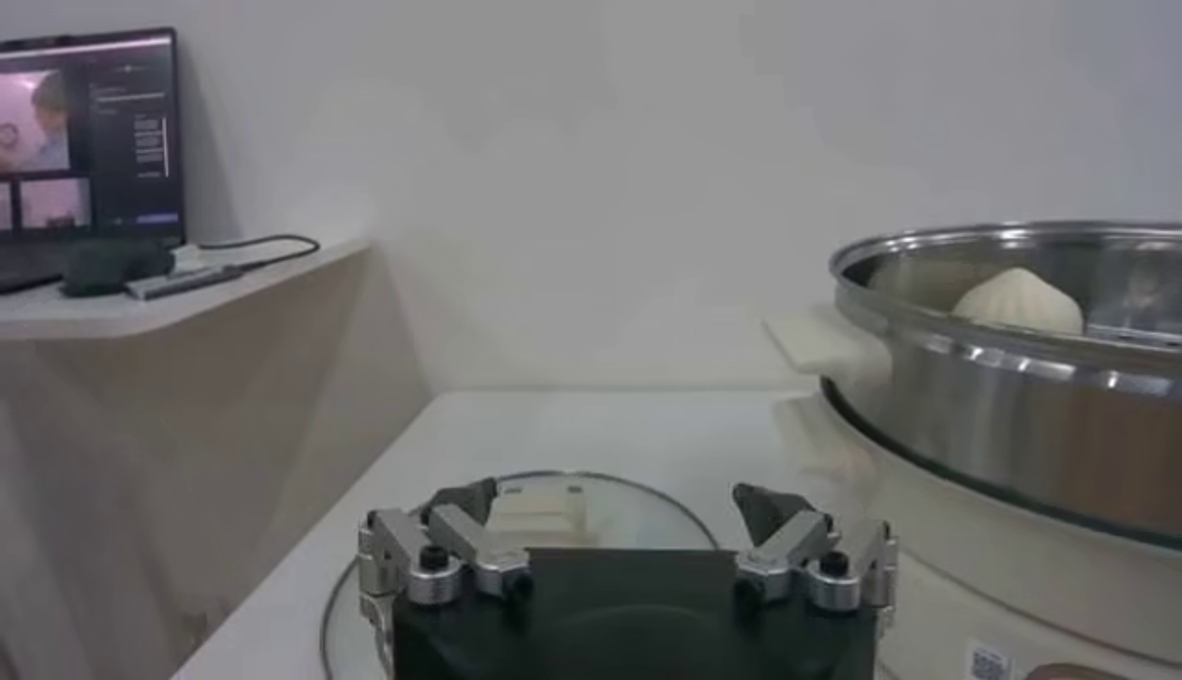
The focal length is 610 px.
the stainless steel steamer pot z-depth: 22.1 centimeters
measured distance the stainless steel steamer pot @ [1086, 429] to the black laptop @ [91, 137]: 99.4 centimeters
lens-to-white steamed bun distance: 38.2 centimeters
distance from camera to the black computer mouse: 50.0 centimeters
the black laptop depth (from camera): 73.9 centimeters
